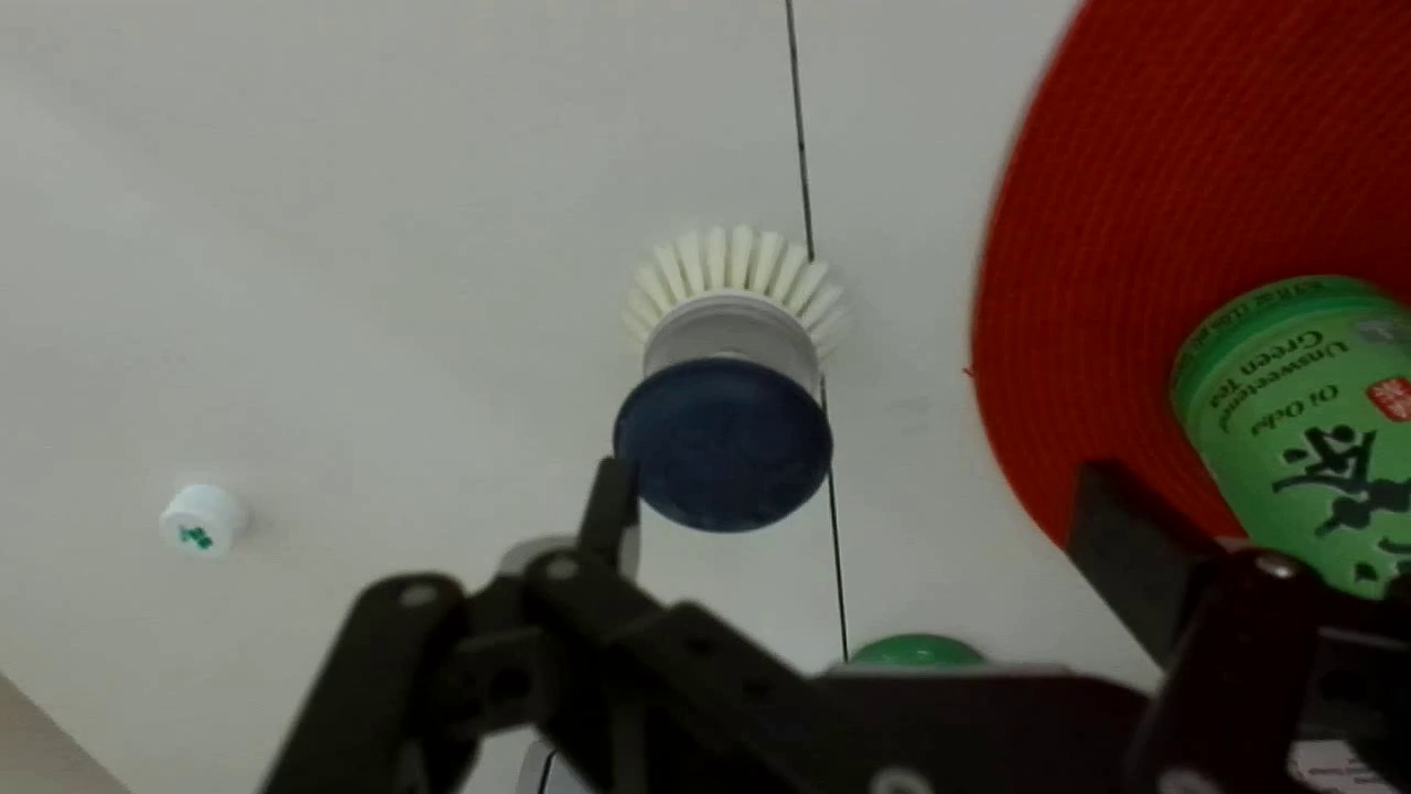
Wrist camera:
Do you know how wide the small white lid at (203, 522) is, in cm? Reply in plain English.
3.0 centimetres, roughly.
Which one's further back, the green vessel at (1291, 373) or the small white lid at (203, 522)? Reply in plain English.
The small white lid is the farther one.
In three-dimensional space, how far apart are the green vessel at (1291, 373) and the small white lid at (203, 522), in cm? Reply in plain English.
About 38.8 centimetres, straight-line.
